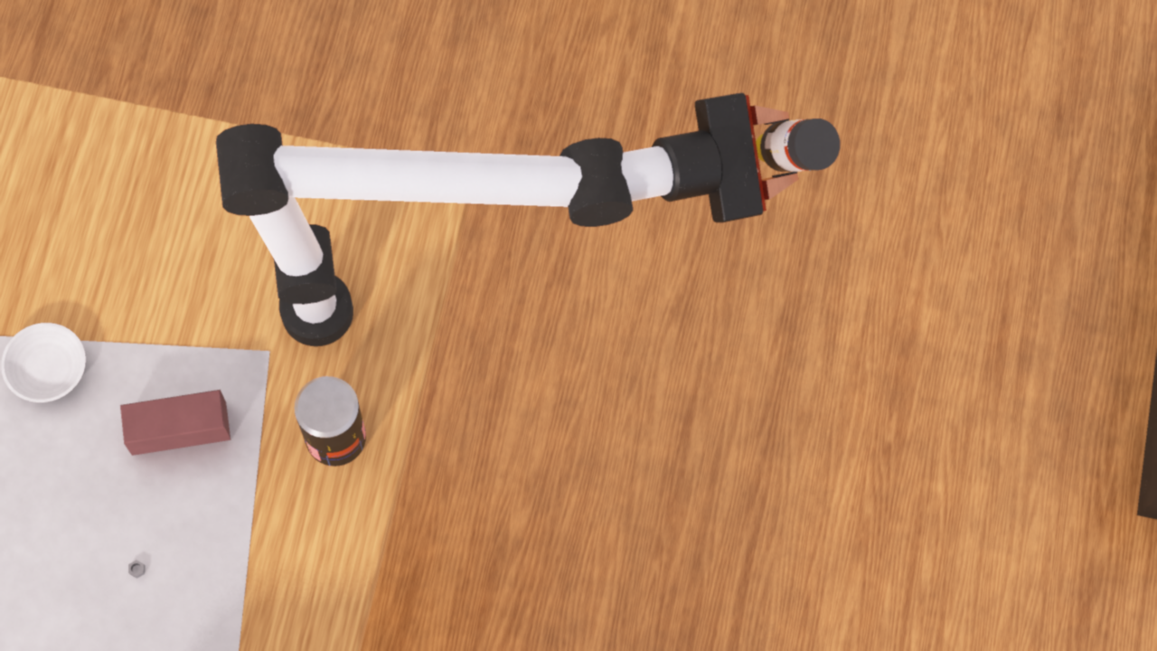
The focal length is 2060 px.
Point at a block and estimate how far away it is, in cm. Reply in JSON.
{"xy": [174, 422], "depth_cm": 218.5}
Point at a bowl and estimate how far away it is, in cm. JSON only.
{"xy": [42, 363], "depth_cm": 225.0}
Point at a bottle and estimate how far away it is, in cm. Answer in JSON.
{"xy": [799, 145], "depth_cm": 198.3}
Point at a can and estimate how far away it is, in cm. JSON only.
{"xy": [330, 420], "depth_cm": 211.7}
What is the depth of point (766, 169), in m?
3.332
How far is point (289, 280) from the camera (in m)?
2.104
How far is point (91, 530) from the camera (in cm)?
219.5
